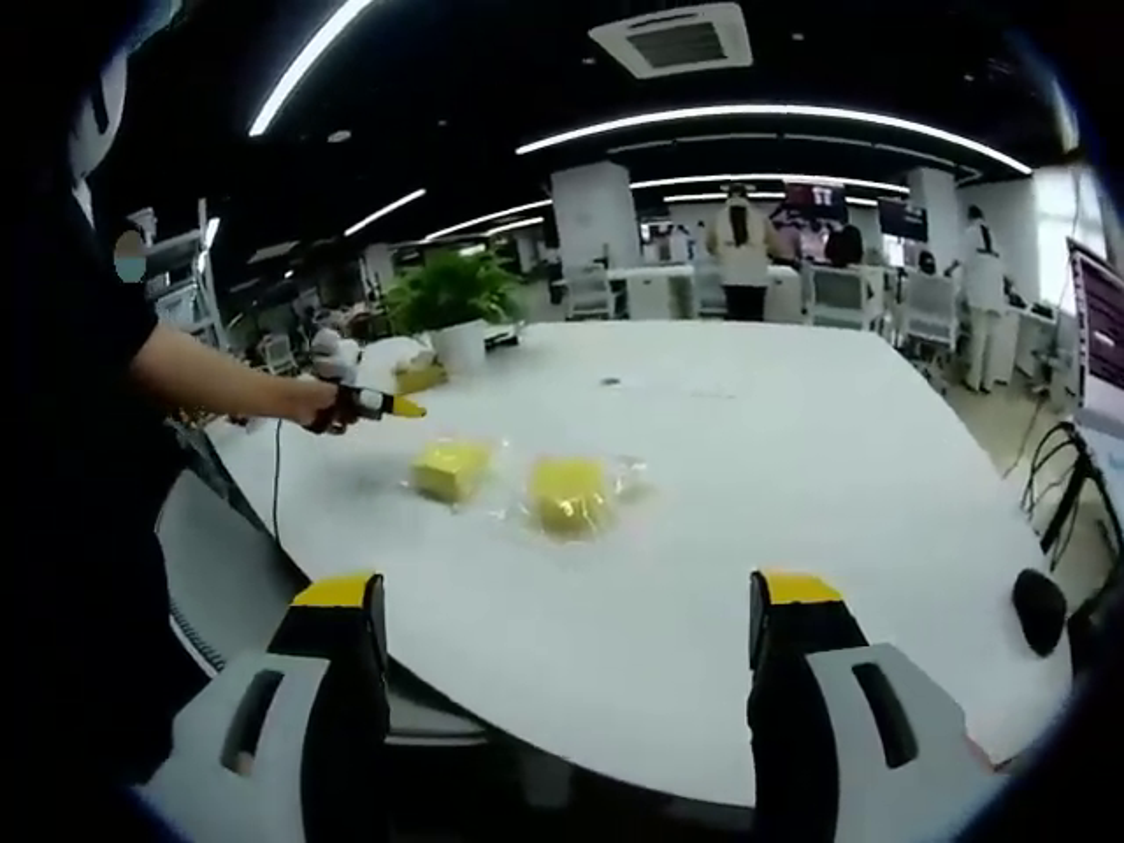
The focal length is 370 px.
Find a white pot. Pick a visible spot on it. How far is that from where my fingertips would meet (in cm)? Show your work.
Where the fingertips would meet: pixel (596, 567), depth ≈ 12.8 cm
White pot: pixel (459, 346), depth ≈ 90.6 cm
Forward = object depth − fingertip depth = 90.6 − 12.8 = 77.8 cm
Right of the fingertips ≈ -28.1 cm
Down from the fingertips ≈ -22.9 cm
Distance = √(forward² + right² + down²) = √(77.8² + (-28.1)² + (-22.9)²) = 85.8 cm
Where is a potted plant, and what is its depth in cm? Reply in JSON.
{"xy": [453, 294], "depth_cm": 84.8}
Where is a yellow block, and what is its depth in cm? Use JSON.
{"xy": [450, 466], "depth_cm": 43.0}
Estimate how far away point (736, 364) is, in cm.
71.8
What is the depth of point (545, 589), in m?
0.29
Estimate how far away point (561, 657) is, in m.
0.23
